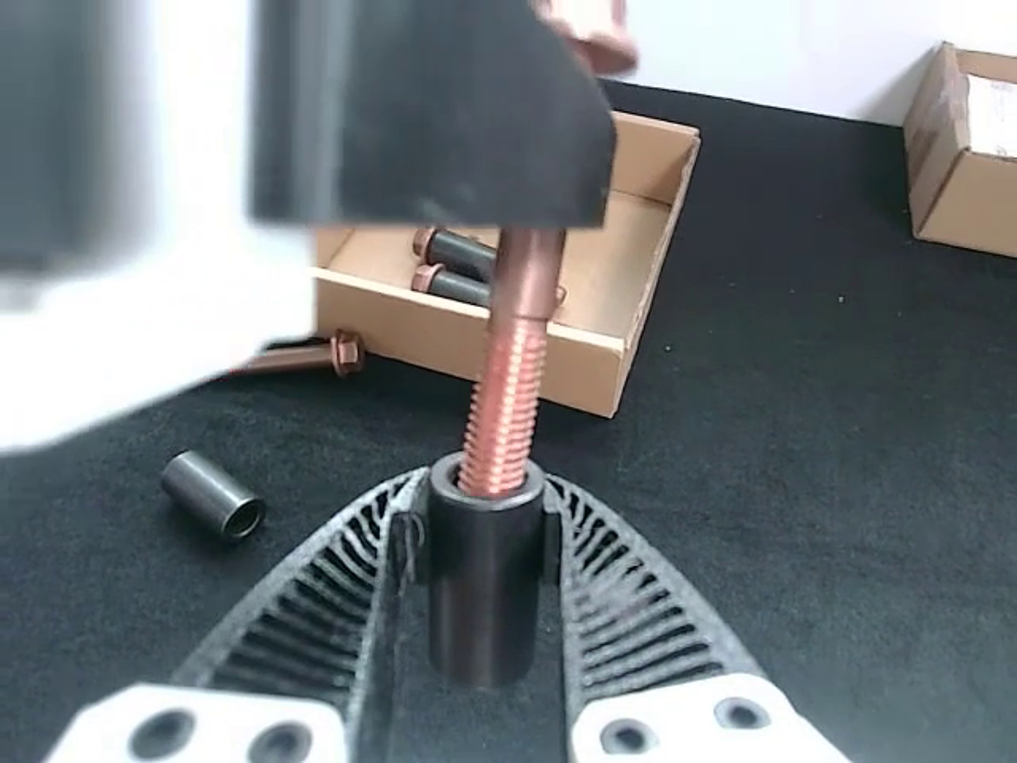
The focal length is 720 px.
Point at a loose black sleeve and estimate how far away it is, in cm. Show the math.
Position in the image: (212, 495)
Edges: (169, 461), (253, 528)
Apparent span = √((253 − 169)² + (528 − 461)²) = 107 px
Real span ≈ 3.8 cm
Depth = focal length × real span ÷ apparent span = 720 × 3.8 ÷ 107 = 25.6 cm
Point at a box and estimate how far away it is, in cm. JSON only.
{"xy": [612, 310], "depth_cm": 33.0}
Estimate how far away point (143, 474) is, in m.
0.273
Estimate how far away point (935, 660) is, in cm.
23.1
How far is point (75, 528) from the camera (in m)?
0.259
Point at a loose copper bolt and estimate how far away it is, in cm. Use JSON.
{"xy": [310, 358], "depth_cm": 30.1}
